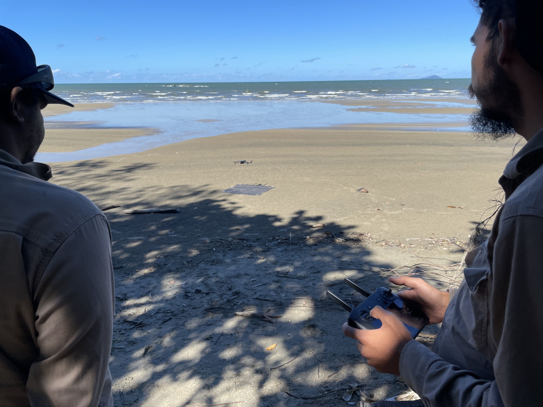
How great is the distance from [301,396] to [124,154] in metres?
11.3

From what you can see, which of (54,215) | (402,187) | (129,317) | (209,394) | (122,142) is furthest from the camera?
(122,142)

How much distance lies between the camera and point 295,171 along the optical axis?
31.3 feet

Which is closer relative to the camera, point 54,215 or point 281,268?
point 54,215

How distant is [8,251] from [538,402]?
4.82 ft

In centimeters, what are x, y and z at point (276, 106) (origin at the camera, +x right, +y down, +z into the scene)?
(39, -827, 3372)

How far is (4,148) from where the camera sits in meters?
1.40

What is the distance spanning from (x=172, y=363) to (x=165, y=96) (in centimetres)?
5301

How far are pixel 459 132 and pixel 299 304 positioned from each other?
1561cm

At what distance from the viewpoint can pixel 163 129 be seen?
18.8 metres

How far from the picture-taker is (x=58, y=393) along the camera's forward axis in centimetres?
125

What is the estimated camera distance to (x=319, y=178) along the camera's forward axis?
8797 millimetres

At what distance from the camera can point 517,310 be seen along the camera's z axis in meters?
0.97

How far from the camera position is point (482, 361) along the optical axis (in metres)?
1.31

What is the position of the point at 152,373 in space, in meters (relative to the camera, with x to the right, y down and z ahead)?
(-0.86, 1.23, 2.87)

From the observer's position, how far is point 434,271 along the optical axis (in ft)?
14.4

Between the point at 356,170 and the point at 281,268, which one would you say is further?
the point at 356,170

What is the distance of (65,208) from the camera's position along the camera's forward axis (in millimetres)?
1215

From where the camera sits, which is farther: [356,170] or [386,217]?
[356,170]

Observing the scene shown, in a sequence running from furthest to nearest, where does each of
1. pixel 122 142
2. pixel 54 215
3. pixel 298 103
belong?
pixel 298 103
pixel 122 142
pixel 54 215

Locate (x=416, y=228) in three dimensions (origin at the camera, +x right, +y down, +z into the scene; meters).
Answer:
(2.09, 0.36, 5.73)

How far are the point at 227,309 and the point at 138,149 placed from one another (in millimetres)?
10812

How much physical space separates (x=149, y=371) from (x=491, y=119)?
271 centimetres
